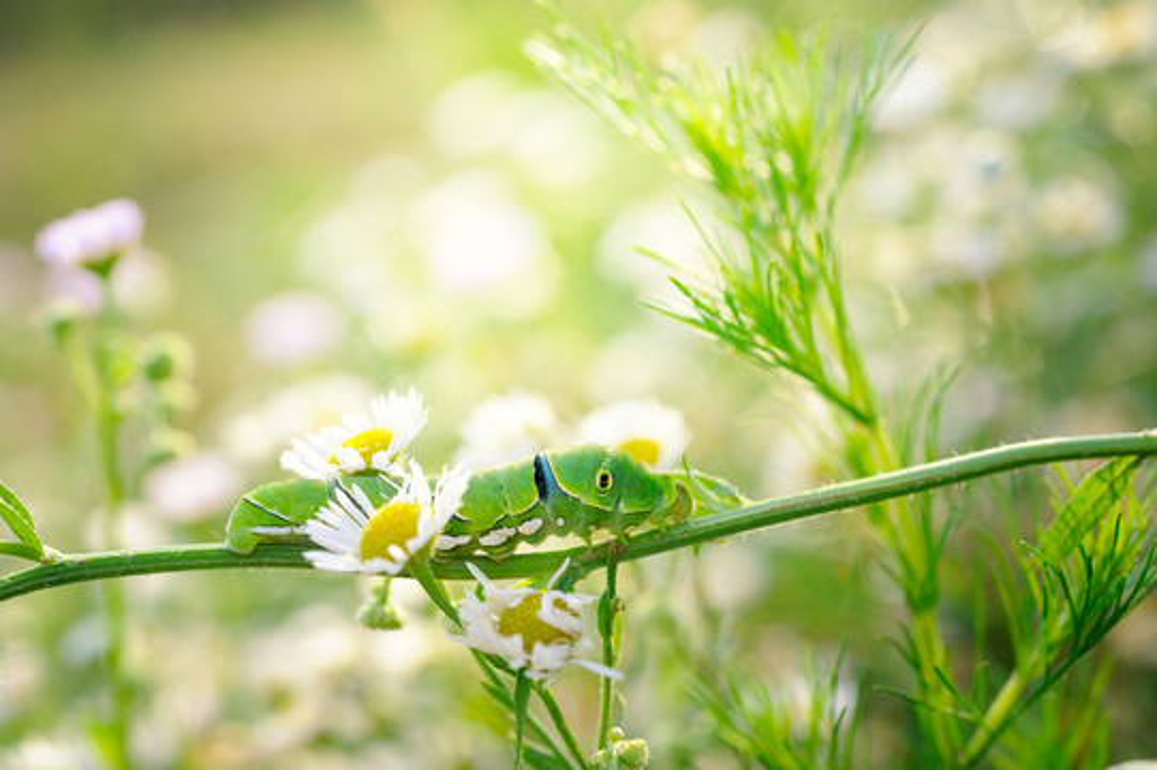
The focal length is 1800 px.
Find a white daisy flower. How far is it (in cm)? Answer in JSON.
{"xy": [529, 627], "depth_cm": 17.6}
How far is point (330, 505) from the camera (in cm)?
18.3
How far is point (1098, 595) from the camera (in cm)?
18.8
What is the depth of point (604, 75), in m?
0.204
